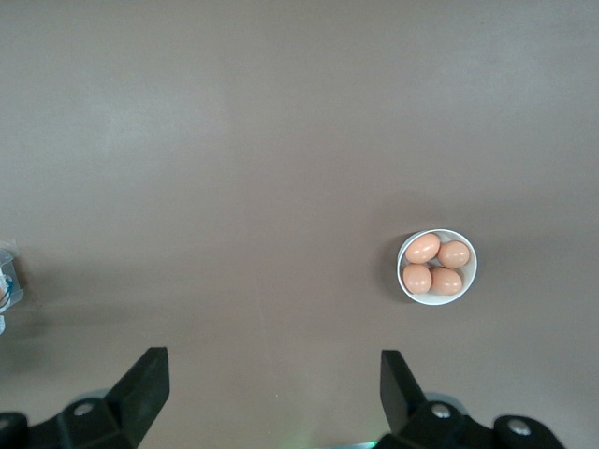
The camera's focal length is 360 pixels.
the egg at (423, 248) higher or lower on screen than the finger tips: Higher
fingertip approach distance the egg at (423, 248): 365 millimeters
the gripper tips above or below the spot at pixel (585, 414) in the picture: Above
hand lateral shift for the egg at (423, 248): Right: 192 millimeters
